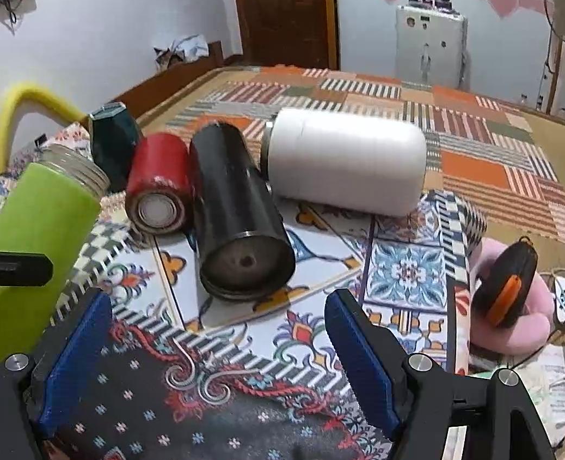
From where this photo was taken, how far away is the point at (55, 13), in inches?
Around 40.2 in.

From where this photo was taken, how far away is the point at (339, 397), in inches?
Around 7.1 in.

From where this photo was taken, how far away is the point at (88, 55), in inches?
Around 50.9 in.

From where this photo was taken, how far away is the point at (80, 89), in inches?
Around 51.7 in.

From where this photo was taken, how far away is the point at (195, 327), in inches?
Around 8.5 in.

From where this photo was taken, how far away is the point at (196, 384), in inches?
Around 7.2 in.

